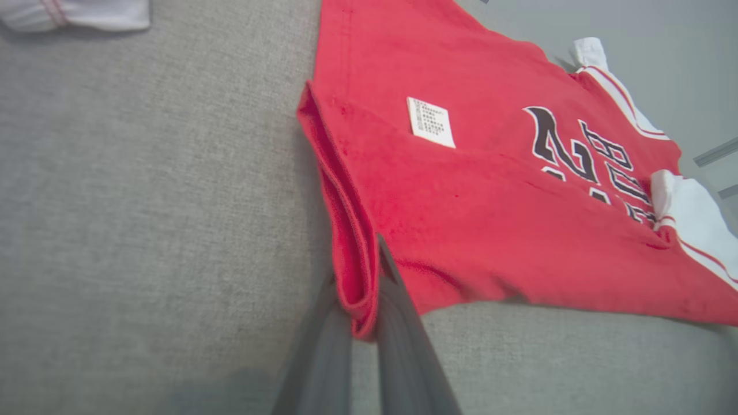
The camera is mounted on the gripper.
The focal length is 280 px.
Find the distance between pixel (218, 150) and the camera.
around 104 mm
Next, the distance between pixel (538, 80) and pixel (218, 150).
around 228 mm
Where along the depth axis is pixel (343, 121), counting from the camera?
around 119 mm
